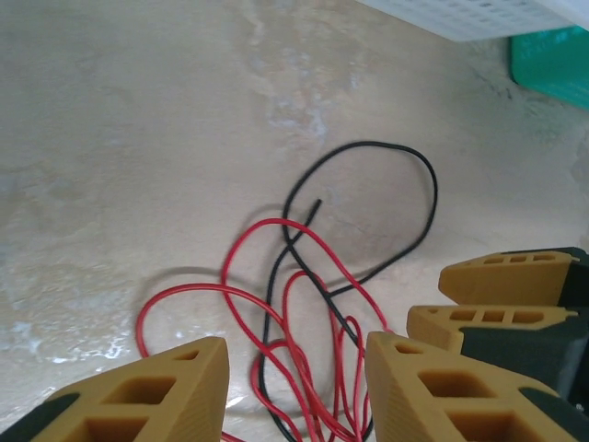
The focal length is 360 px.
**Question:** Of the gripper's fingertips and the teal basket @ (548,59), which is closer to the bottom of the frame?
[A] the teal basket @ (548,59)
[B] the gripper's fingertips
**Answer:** [B]

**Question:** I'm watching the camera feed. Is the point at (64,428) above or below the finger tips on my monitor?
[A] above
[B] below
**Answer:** [B]

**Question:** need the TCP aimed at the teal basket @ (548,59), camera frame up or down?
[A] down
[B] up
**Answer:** [B]

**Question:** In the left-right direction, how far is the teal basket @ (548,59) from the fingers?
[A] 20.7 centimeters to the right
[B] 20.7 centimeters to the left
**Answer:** [A]

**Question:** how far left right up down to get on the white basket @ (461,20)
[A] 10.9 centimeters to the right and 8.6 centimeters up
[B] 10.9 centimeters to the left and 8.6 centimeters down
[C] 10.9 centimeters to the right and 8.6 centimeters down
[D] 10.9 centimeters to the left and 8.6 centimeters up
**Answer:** [A]

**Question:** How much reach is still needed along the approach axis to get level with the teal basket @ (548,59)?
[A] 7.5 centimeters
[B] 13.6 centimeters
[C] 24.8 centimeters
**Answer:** [C]

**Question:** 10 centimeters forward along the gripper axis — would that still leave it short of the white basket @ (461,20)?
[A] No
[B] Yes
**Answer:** [B]

